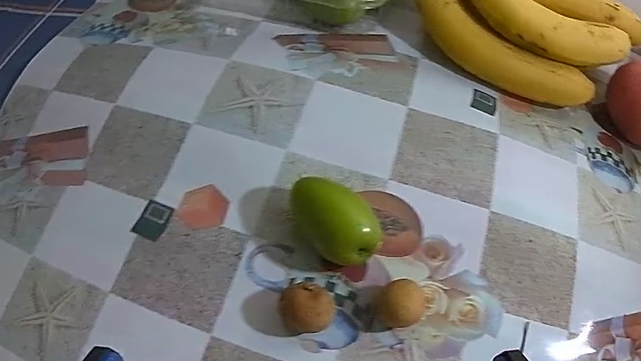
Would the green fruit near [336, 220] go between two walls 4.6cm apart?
yes
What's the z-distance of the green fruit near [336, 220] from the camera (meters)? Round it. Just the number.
0.22
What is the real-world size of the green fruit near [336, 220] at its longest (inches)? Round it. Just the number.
2
